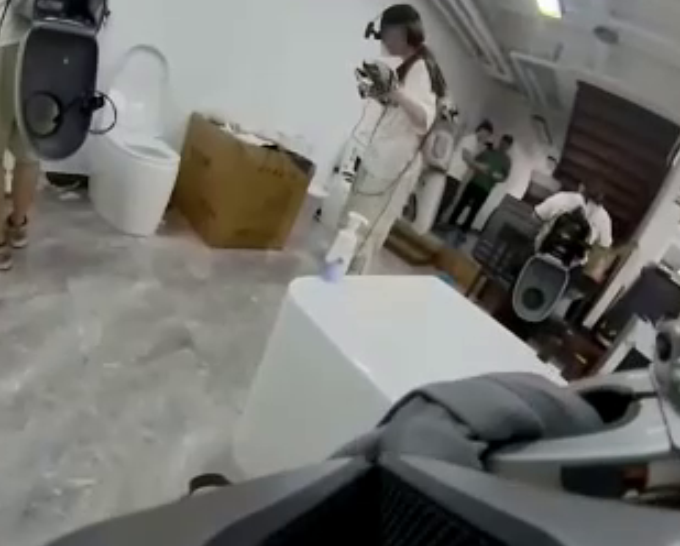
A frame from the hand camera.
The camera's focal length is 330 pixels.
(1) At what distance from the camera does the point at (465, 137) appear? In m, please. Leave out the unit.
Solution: 4.16
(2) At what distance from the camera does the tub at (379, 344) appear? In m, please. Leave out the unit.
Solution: 0.62
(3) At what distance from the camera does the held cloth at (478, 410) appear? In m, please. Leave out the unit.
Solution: 0.15
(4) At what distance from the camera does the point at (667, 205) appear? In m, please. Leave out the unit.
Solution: 2.45
